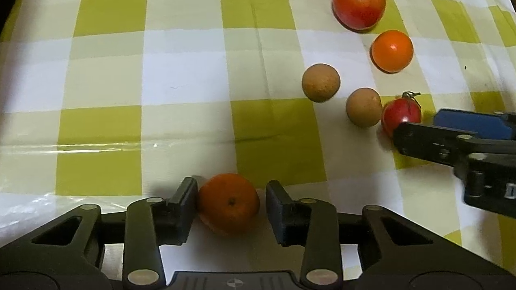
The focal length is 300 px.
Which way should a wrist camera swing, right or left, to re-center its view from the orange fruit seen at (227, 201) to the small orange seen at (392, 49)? right
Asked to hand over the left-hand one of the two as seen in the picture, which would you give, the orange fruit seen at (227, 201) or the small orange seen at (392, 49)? the orange fruit
